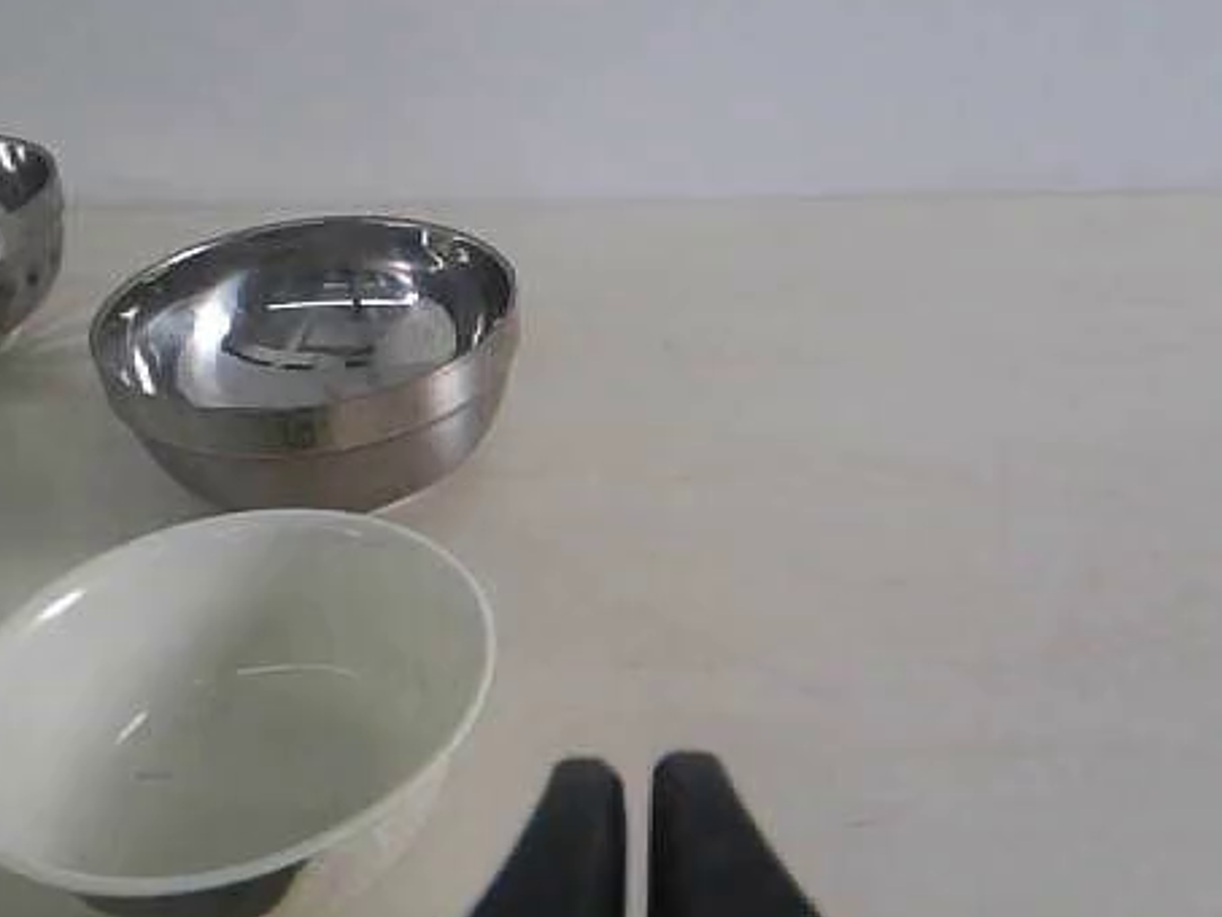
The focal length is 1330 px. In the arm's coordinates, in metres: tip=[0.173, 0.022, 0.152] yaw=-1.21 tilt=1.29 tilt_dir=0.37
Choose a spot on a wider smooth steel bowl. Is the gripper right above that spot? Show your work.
Wider smooth steel bowl: at (311, 351)
Going straight down, the gripper lands: below the image
Offset right in the image: about -0.126 m
Offset up in the image: about 0.357 m
Image right, in the arm's axes = (cos(yaw), sin(yaw)) = (cos(-1.21), sin(-1.21)) = (0.353, -0.936)
Image up, in the arm's axes = (-sin(yaw), cos(yaw)) = (0.936, 0.353)
Move = offset right * image right + offset up * image up = -0.126 * (0.353, -0.936) + 0.357 * (0.936, 0.353) = (0.290, 0.244) m
Goal = tip + move = (0.173, 0.022) + (0.290, 0.244) = (0.463, 0.266) m
Distance to move = sqrt(0.290^2 + 0.244^2) = 0.379 m
Lined up (within 0.02 m)? 0.379 >= 0.02, so no
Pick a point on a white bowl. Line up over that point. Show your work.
White bowl: at (219, 707)
Going straight down, the gripper lands: below the image
Offset right in the image: about -0.125 m
Offset up in the image: about 0.196 m
Image right, in the arm's axes = (cos(yaw), sin(yaw)) = (cos(-1.21), sin(-1.21)) = (0.353, -0.936)
Image up, in the arm's axes = (-sin(yaw), cos(yaw)) = (0.936, 0.353)
Move = offset right * image right + offset up * image up = -0.125 * (0.353, -0.936) + 0.196 * (0.936, 0.353) = (0.139, 0.186) m
Goal = tip + move = (0.173, 0.022) + (0.139, 0.186) = (0.312, 0.208) m
Distance to move = sqrt(0.139^2 + 0.186^2) = 0.232 m
Lined up before the move (within 0.02 m)? 0.232 >= 0.02, so no
